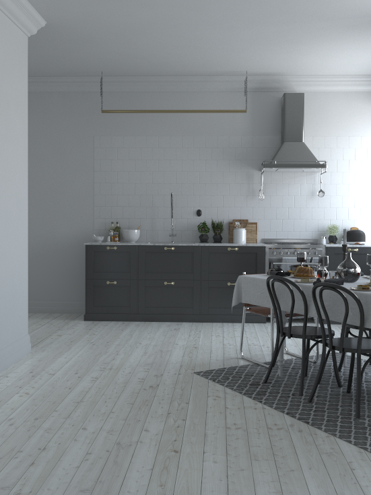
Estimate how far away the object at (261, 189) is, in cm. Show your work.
Endpoints: (260, 174), (262, 199)
Real span ≈ 35.0 cm
Span in the image = sqrt((262 - 260)^2 + (199 - 174)^2) = 25 px
Focal length ≈ 600 px
Distance = focal length * real span / span in the image = 600 * 35.0 / 25 = 840.0 cm
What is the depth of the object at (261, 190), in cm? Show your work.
Endpoints: (263, 172), (263, 199)
Real span ≈ 38.4 cm
Span in the image = 199 - 172 = 27 px
Distance = focal length * real span / span in the image = 600 * 38.4 / 27 = 853.3 cm
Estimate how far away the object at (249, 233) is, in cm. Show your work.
Endpoints: (228, 232), (257, 232)
Real span ≈ 40.4 cm
Span in the image = 257 - 228 = 29 px
Distance = focal length * real span / span in the image = 600 * 40.4 / 29 = 835.9 cm
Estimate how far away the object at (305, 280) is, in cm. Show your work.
Endpoints: (293, 279), (316, 278)
Real span ≈ 18.8 cm
Span in the image = sqrt((316 - 293)^2 + (279 - 278)^2) = 23 px
Distance = focal length * real span / span in the image = 600 * 18.8 / 23 = 490.4 cm
